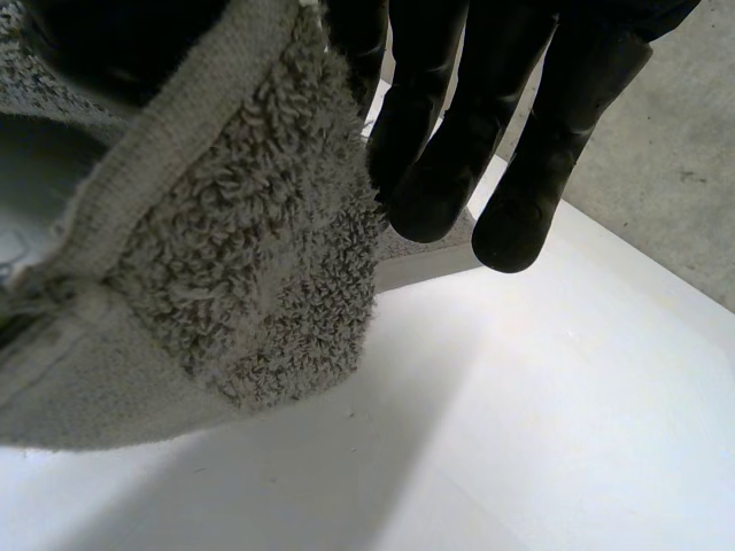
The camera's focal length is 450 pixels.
Operator: Can you tell how far pixel (702, 256) is from the camera?
Options: 0.945 meters | 0.576 meters
Robot: 0.576 meters
Operator: Tell me how far into the scene pixel (647, 229) sits, measured from the camera.
Options: 0.954 meters | 0.596 meters
Robot: 0.596 meters
Operator: how far away is pixel (677, 124) from the camera in this shot
Options: 0.545 meters | 0.152 meters | 0.288 meters
Robot: 0.545 meters
Operator: what is distance between pixel (677, 124) and pixel (636, 92)
Options: 0.016 meters | 0.062 meters | 0.039 meters | 0.025 meters
Robot: 0.062 meters
Operator: how far pixel (702, 256) from pixel (649, 185)
Options: 0.233 meters | 0.055 meters | 0.113 meters | 0.027 meters
Robot: 0.113 meters
